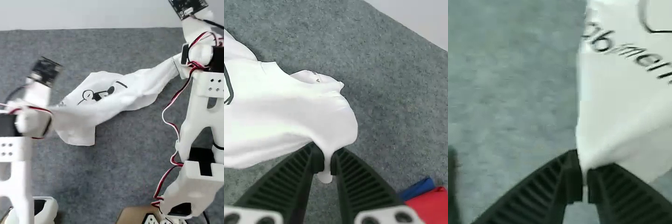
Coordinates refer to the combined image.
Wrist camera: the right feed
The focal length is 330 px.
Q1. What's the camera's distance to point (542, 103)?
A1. That's 0.275 m.

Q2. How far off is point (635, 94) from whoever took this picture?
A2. The depth is 0.128 m.

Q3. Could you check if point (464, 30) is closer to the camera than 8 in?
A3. no

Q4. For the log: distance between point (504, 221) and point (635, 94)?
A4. I'd say 0.066 m.

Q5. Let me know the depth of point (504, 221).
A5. I'd say 0.095 m.

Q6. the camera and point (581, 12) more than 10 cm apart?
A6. yes

